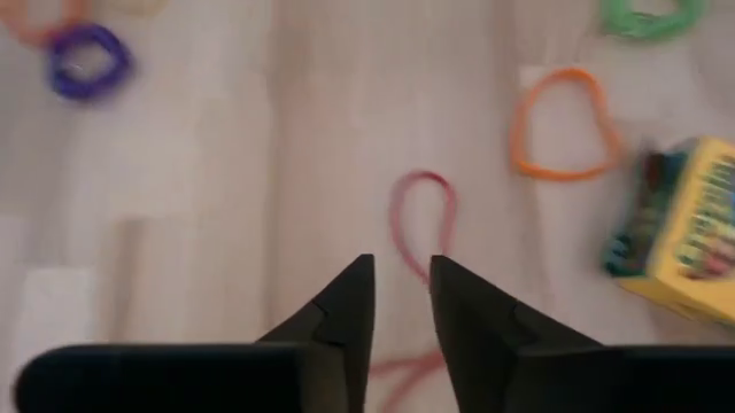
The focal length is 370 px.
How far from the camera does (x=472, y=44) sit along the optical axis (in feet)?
0.691

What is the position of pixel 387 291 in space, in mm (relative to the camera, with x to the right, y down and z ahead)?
(8, 40, 183)

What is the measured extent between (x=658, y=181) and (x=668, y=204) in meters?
0.019

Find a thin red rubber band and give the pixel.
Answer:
(422, 218)

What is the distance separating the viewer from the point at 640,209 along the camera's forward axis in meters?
0.177

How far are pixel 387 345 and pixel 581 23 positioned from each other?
0.206 meters

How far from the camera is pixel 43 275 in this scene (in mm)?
198

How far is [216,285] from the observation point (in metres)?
0.190

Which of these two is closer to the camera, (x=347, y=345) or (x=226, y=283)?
(x=347, y=345)

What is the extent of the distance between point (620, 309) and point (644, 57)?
0.137m

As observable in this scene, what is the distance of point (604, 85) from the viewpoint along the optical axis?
199 mm

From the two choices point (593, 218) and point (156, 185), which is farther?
point (156, 185)

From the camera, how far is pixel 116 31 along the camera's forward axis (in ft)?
0.758

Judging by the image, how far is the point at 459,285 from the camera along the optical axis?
3.27 inches

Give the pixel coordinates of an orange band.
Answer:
(562, 124)

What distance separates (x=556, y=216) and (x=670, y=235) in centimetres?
4.6

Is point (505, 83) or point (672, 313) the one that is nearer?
point (672, 313)

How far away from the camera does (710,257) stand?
149 mm

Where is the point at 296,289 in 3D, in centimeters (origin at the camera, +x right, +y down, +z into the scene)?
(-3.7, 4.0, 18.6)
